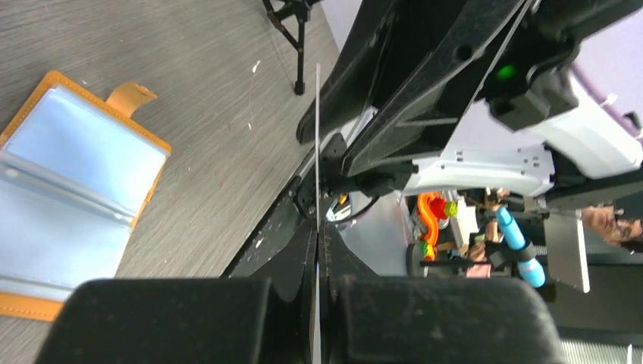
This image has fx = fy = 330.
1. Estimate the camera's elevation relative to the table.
It's 28.3 centimeters up.
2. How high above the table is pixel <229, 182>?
It's 0.0 centimeters up.
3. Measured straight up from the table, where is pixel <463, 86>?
It's 26.2 centimeters up.
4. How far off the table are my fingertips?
I'd estimate 20.0 centimeters.
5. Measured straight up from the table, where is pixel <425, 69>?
Its height is 25.0 centimeters.
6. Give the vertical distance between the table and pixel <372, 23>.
It's 22.7 centimeters up.
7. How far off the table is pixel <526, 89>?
Its height is 29.6 centimeters.
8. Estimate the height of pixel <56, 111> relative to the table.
Its height is 1.7 centimeters.
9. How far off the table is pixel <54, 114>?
Its height is 1.6 centimeters.
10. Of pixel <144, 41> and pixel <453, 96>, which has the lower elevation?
It's pixel <144, 41>.
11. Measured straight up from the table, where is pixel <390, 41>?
Its height is 23.2 centimeters.
